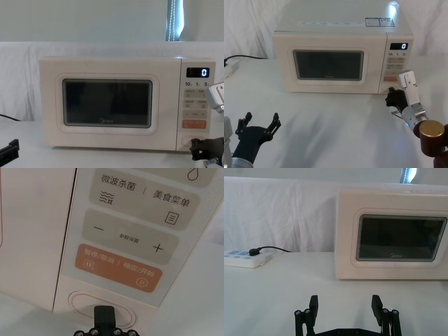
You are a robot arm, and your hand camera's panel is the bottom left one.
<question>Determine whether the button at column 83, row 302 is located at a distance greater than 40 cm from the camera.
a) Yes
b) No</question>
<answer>b</answer>
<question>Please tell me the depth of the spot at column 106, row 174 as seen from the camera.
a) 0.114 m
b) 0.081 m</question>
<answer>a</answer>
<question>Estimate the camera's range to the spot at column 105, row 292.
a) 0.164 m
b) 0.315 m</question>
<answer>a</answer>
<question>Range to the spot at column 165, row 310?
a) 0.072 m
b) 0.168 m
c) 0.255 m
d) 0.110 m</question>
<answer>c</answer>
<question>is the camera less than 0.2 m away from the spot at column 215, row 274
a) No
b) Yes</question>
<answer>a</answer>
